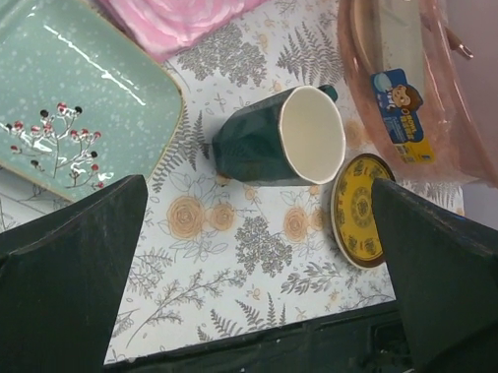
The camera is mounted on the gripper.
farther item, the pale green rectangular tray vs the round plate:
The round plate.
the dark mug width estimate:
3.0 inches.
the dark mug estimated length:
4.7 inches.
